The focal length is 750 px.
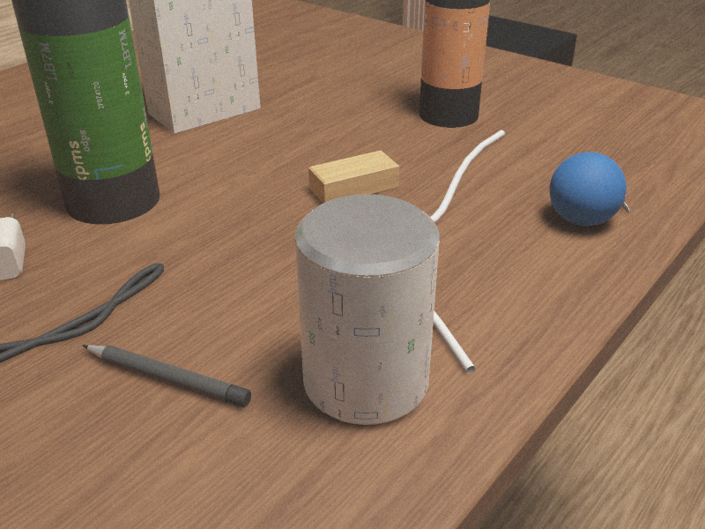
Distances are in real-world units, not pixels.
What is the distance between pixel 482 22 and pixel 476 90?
6.6 centimetres

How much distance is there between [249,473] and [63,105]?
12.04 inches

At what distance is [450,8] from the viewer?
670 mm

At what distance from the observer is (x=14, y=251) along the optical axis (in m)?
0.520

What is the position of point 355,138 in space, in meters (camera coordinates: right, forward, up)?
(0.003, 0.716, 0.120)

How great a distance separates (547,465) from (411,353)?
1.176 m

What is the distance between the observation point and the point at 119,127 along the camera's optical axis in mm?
555

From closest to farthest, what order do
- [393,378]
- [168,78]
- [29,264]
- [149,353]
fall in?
[393,378] < [149,353] < [29,264] < [168,78]

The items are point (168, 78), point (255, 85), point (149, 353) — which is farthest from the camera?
point (255, 85)

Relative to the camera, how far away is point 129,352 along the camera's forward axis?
45.3cm

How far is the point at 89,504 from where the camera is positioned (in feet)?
1.230

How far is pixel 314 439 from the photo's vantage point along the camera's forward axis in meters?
0.409

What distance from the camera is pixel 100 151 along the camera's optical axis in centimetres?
55.6

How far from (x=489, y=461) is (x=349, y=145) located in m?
0.385

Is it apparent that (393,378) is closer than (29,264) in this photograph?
Yes

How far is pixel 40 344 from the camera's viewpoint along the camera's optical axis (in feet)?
1.544

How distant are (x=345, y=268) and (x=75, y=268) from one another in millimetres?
272

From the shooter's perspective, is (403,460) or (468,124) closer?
(403,460)

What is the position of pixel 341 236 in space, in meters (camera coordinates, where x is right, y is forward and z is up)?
(-0.006, 0.374, 0.014)

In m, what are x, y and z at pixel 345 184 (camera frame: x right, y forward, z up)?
(-0.006, 0.609, 0.065)

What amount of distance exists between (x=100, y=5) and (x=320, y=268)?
277mm

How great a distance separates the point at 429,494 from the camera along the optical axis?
37.9cm

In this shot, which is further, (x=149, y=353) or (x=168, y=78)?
(x=168, y=78)
